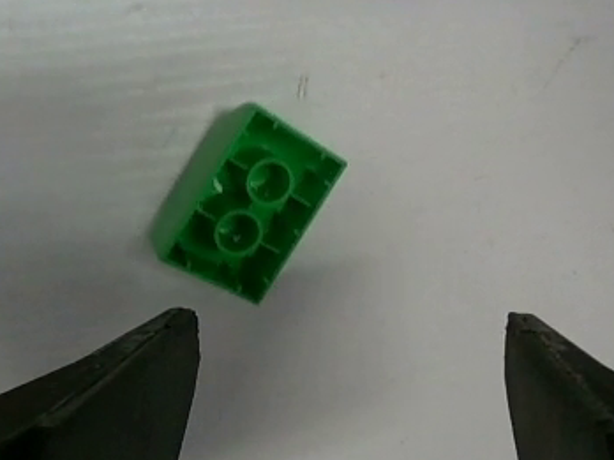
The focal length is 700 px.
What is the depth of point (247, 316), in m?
0.222
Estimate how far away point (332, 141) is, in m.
0.213
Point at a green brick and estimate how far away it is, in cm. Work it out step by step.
Position in the image: (239, 208)
Endpoints: (198, 276), (290, 127)
Apparent size = sqrt((290 - 198)**2 + (276 - 127)**2) = 175 px
Actual size ~ 4.7 cm
Depth = focal length * actual size / apparent size = 700 * 4.7 / 175 = 18.8 cm
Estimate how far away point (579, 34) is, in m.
0.237
